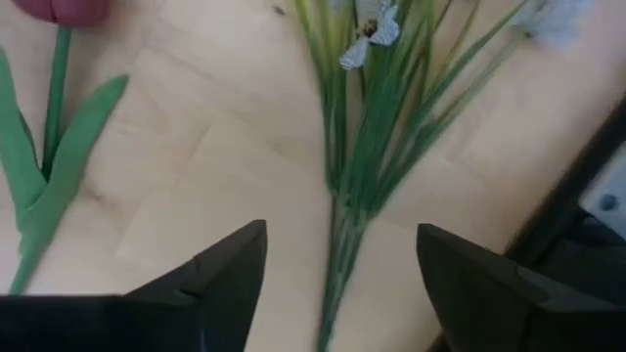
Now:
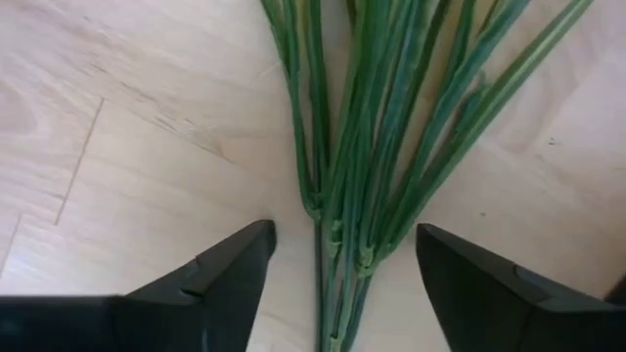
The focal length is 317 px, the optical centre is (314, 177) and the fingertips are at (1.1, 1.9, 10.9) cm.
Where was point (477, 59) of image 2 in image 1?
[428, 106]
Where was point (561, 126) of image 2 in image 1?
[475, 145]
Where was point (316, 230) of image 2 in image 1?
[333, 201]
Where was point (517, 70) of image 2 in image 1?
[449, 113]
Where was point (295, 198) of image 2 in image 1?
[322, 181]
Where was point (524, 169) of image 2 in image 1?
[454, 168]
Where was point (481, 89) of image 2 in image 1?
[430, 123]
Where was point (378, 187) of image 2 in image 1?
[371, 176]
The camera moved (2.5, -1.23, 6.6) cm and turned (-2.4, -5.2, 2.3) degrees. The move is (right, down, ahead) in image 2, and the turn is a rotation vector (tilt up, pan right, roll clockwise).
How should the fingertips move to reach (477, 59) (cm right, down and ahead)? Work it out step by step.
In image 1: (428, 106)
Lens distortion: small
Corrected for the turn = (428, 106) rotated by (2.4, 5.2, -2.3) degrees = (460, 84)
Disparity in y = 84 - 59 = 25 px
Pixels from centre = 84 - 177 = -93 px
Depth = (focal length * move down - pixels from centre * move ahead) / disparity = (317 * (-1.23) - (-93) * 6.6) / 25 = (-389.91 - (-613.8)) / 25 = 223.89 / 25 = 9.0 cm
Right of the camera = (x - centre x) * depth / focal length = (477 - 314) * 9.0 / 317 = 4.6 cm
Down from the camera = (y - centre y) * depth / focal length = (59 - 177) * 9.0 / 317 = -3.4 cm
From the fingertips = (right, down, depth) - fingertips = (4.6, -3.4, 9.0) - (1.1, 1.9, 10.9) = (3.5, -5.3, -1.9) cm
Between the fingers? no
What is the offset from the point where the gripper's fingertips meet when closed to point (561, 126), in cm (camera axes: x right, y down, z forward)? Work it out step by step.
In image 1: (475, 145)
Lens distortion: small
Corrected for the turn = (475, 145) rotated by (2.4, 5.2, -2.3) degrees = (512, 122)
Disparity in x = 512 - 561 = -49 px
Pixels from centre = 512 - 314 = 198 px
Depth = (focal length * move right - pixels from centre * move ahead) / disparity = (317 * 2.5 - 198 * 6.6) / (-49) = (792.5 - 1306.8) / (-49) = -514.3 / (-49) = 10.5 cm
Right of the camera = (x - centre x) * depth / focal length = (561 - 314) * 10.5 / 317 = 8.2 cm
Down from the camera = (y - centre y) * depth / focal length = (126 - 177) * 10.5 / 317 = -1.7 cm
From the fingertips = (right, down, depth) - fingertips = (8.2, -1.7, 10.5) - (1.1, 1.9, 10.9) = (7.1, -3.6, -0.4) cm
Between the fingers? no
